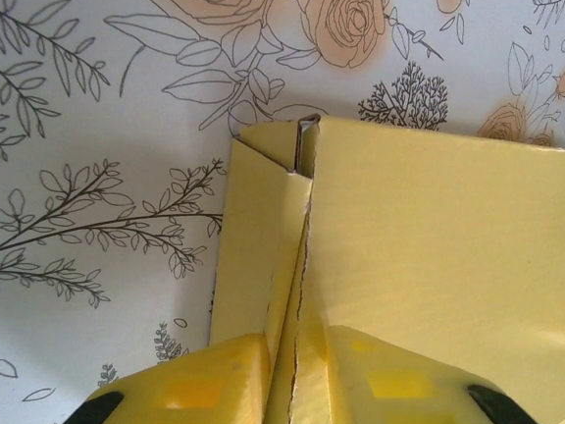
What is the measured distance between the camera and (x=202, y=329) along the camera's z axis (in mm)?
121

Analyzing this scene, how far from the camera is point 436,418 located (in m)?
0.06

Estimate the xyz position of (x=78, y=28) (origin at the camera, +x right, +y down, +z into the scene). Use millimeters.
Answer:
(-40, -36, 75)

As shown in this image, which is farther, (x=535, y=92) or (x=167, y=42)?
(x=535, y=92)

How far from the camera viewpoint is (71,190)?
0.09 metres

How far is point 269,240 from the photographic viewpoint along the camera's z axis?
3.41 inches

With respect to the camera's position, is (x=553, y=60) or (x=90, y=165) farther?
(x=553, y=60)

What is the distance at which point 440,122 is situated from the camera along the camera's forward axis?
5.67 inches

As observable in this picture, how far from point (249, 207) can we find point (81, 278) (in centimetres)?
4.5

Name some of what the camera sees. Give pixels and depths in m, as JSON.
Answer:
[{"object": "paper box", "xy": [439, 236], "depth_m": 0.108}]

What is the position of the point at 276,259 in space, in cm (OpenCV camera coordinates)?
(-0.1, 1.0, 8.4)

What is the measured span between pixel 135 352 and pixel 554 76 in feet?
0.69

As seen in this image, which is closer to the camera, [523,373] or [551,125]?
[523,373]

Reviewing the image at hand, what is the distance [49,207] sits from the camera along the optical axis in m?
0.08

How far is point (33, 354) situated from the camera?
9.5cm

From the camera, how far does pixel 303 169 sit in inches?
3.19

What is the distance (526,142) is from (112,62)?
0.616ft

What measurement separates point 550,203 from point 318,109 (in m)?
0.10
